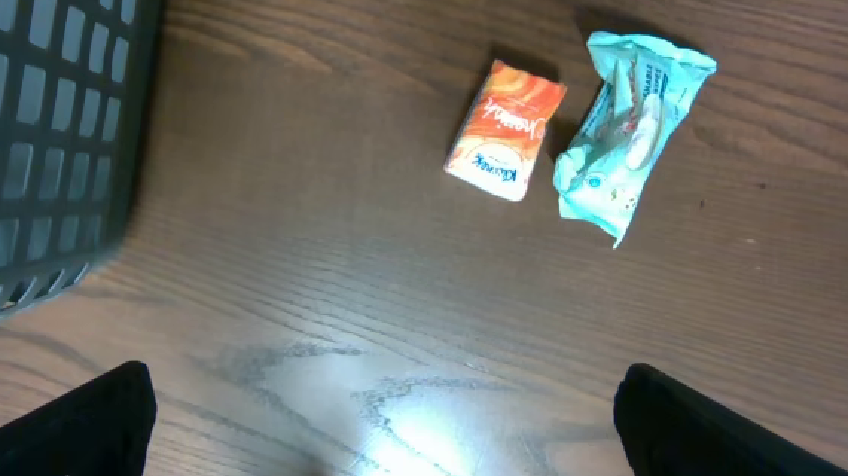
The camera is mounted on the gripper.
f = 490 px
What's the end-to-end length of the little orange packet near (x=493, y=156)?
2.9in
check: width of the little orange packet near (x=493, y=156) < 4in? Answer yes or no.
Yes
